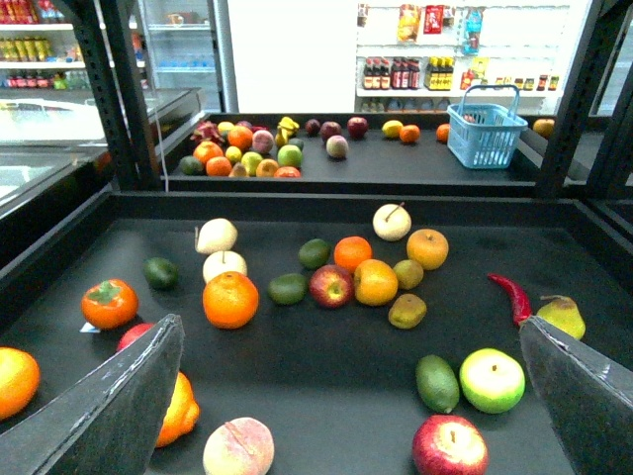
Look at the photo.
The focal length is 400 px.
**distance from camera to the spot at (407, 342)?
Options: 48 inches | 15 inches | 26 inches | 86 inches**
26 inches

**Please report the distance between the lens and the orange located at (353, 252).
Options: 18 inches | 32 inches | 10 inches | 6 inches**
32 inches

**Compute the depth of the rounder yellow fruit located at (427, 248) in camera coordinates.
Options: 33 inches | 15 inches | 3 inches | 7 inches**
33 inches

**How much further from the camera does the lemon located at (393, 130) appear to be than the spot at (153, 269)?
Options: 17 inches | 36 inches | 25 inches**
36 inches

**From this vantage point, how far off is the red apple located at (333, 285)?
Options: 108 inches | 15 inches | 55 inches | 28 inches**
28 inches

